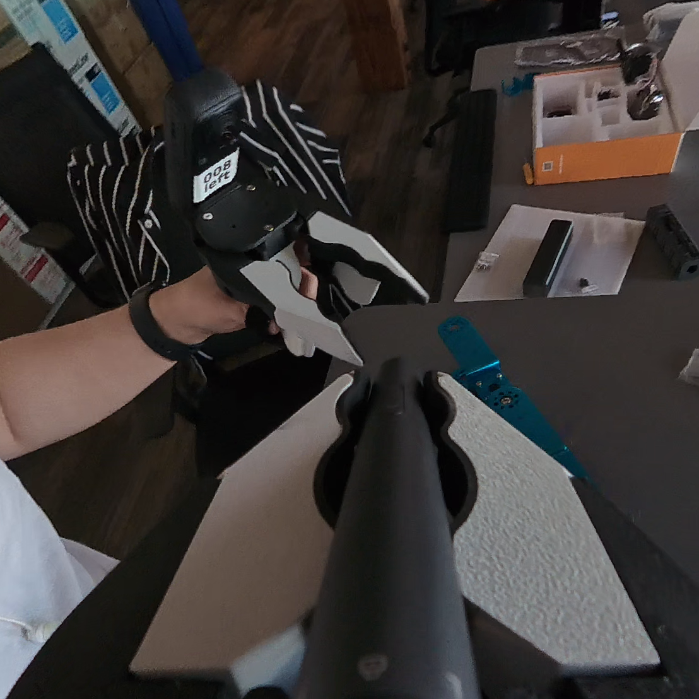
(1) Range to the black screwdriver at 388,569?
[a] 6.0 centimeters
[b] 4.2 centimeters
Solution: a
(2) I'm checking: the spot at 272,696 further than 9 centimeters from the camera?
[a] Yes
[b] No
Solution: b
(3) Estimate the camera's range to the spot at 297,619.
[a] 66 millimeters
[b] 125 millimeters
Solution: a
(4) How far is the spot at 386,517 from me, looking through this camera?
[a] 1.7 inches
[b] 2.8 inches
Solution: b
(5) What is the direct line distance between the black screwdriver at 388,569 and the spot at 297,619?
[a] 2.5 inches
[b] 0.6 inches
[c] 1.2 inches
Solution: b
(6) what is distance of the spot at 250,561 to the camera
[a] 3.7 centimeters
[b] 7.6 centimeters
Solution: b
